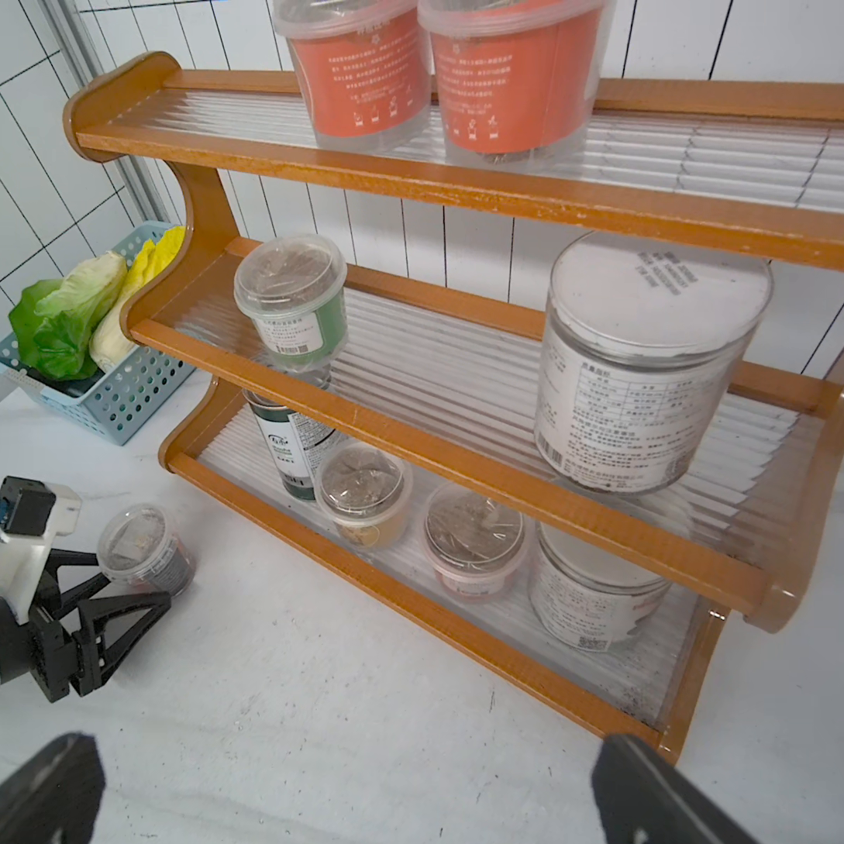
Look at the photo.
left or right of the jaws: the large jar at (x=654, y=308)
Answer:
right
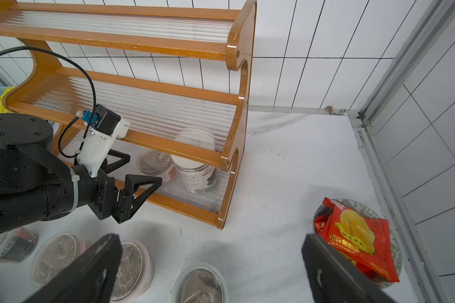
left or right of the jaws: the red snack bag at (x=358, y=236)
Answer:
right
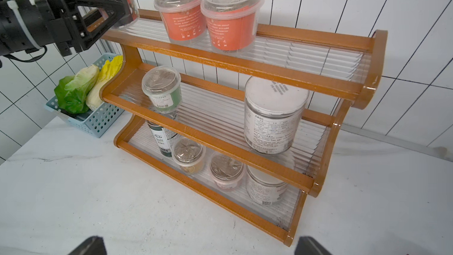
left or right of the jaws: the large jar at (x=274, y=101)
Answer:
right
